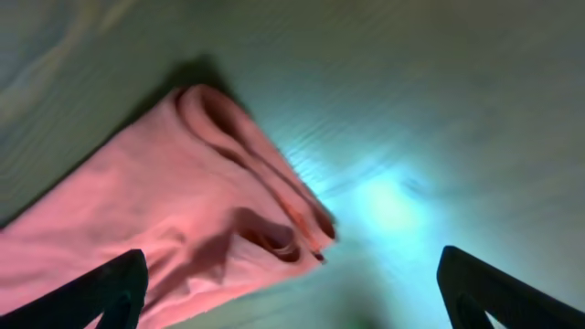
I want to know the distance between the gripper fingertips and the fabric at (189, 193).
Approx. 5.5 inches.

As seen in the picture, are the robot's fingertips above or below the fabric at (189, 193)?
Below.

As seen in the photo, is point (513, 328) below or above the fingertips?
Below.

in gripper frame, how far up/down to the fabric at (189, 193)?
1.5 inches down.

